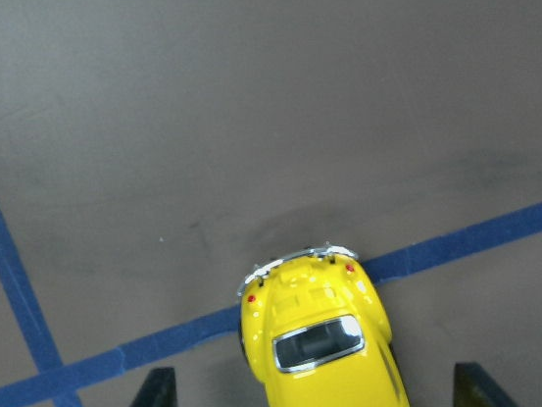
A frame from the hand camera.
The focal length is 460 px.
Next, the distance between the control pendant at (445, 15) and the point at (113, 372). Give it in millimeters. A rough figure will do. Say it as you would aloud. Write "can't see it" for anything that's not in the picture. can't see it
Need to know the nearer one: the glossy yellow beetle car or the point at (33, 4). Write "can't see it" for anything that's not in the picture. the glossy yellow beetle car
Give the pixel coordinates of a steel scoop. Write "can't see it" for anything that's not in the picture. can't see it
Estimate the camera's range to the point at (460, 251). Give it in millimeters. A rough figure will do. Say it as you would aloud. one hundred fifty-eight millimetres
